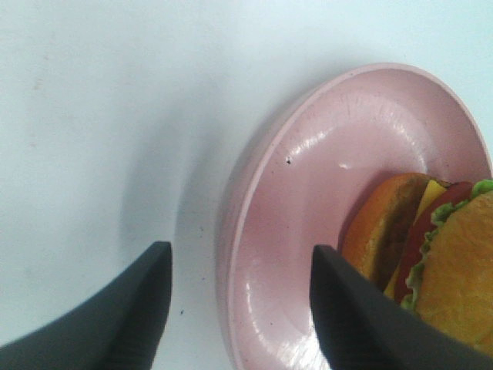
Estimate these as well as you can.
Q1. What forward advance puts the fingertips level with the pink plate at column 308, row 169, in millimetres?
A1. 82 mm from the fingertips.

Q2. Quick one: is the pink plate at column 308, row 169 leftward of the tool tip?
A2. Nope.

